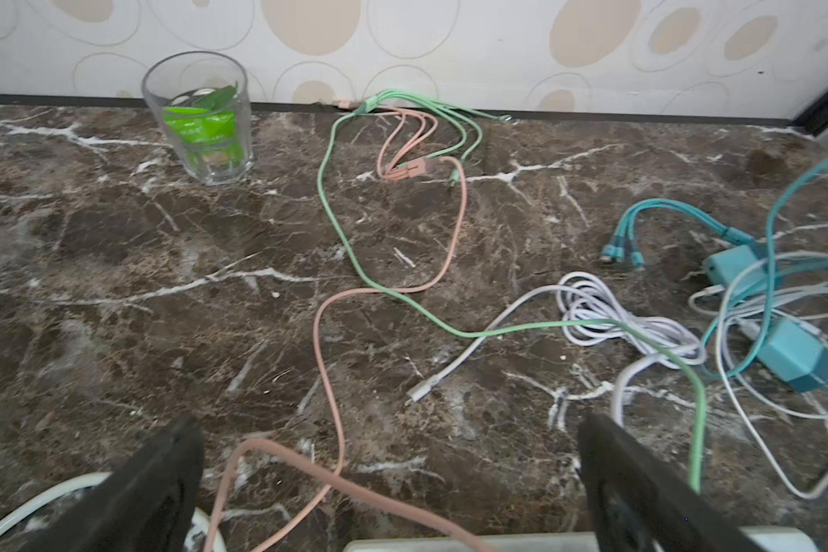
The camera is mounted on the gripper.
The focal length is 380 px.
### The white power strip, left or right of the fingertips, and how much?
[A] right by 9.8 inches
[B] left by 9.8 inches
[A]

### How far should I advance the hand so its fingertips are level with the white power strip?
[A] 1.5 inches
[B] 0.8 inches
[C] 0.5 inches
[D] 2.6 inches
[D]

